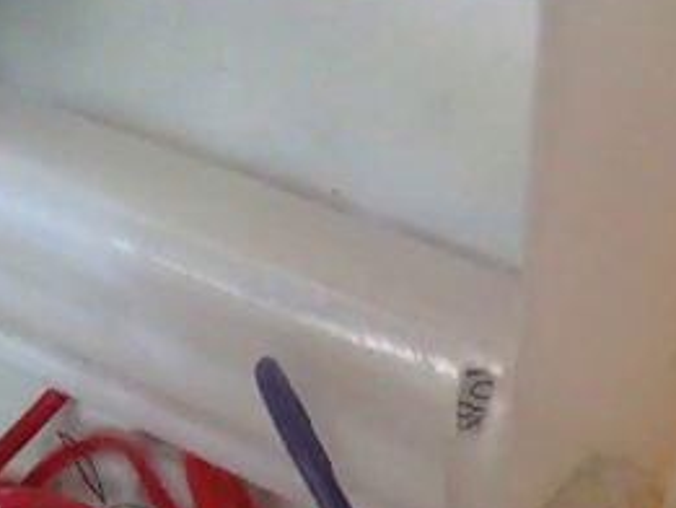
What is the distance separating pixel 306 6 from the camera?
13.1 centimetres

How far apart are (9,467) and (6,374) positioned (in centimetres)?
1.3

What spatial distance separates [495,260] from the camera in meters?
0.12

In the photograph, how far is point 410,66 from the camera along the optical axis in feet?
0.41

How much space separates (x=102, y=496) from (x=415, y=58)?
0.07 metres

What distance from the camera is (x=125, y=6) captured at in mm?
143

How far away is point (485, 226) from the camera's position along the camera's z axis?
11.8 cm

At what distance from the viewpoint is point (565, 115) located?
110 millimetres

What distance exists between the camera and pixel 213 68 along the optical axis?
136 millimetres

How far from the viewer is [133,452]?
0.13 meters

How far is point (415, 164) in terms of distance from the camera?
4.82 inches

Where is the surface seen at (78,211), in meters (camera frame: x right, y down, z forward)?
(-0.022, -0.003, 0.094)

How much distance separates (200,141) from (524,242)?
0.05 meters

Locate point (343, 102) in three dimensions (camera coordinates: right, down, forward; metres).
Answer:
(0.001, -0.018, 0.127)

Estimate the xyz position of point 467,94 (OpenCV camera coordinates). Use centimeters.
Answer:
(1.5, -1.8, 12.0)
